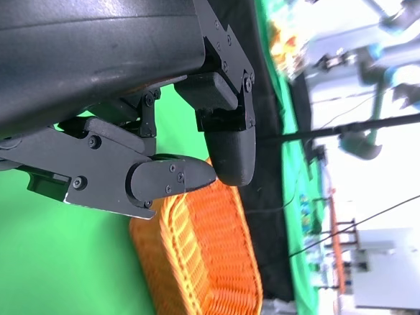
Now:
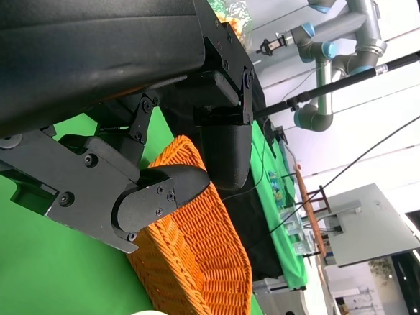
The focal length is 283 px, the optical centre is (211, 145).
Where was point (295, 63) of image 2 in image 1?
[354, 83]
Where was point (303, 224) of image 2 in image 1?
[326, 253]
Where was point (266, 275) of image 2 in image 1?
[277, 297]
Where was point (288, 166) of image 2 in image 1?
[321, 189]
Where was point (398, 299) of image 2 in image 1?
out of view
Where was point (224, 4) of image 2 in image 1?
[289, 16]
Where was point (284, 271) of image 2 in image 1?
[296, 298]
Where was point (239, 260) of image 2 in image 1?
[251, 287]
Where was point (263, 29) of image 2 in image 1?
[325, 43]
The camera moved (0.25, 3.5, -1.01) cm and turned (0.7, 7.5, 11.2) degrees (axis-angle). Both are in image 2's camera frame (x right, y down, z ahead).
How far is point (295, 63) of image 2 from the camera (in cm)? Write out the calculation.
Same point in image 1: (354, 83)
Lens distortion: small
With the camera's turn undone = (354, 83) rotated by (-0.7, -7.5, -11.2) degrees = (297, 68)
Parallax in y = 68 - 63 = 5 px, too small to triangulate
Depth by eye ~ 185.8 cm
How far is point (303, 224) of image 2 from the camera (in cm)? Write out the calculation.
Same point in image 1: (326, 253)
Lens distortion: small
With the camera's turn undone = (326, 253) rotated by (-0.7, -7.5, -11.2) degrees = (303, 232)
Parallax in y = 232 - 224 = 8 px, too small to triangulate
Depth by eye ~ 111.9 cm
